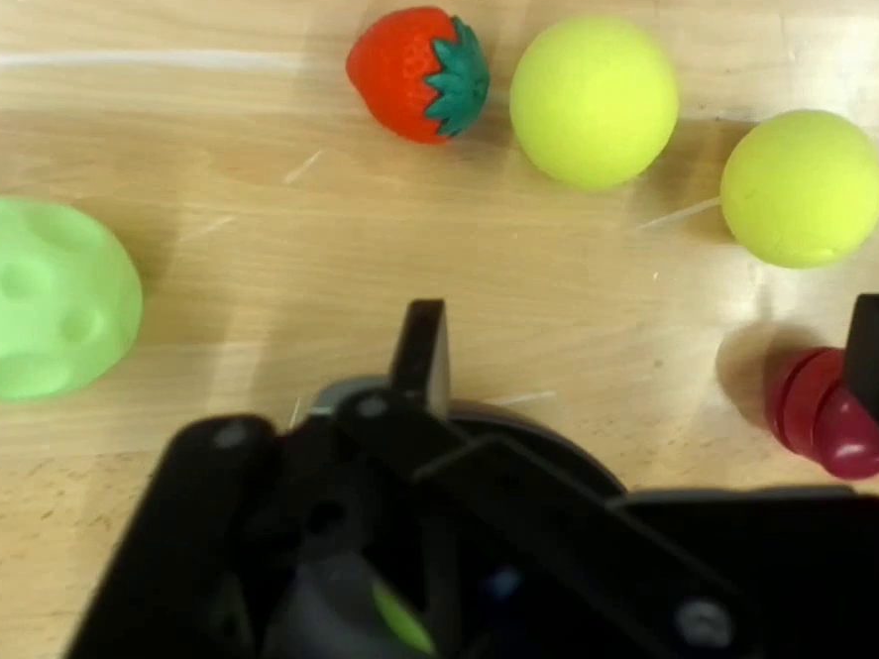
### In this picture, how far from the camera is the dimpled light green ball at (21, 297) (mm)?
204 mm or so.

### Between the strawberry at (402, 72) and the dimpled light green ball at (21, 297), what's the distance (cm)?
The distance is about 12.7 cm.

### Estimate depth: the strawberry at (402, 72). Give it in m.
0.229 m, roughly.

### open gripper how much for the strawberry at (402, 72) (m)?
That'd be about 0.043 m.

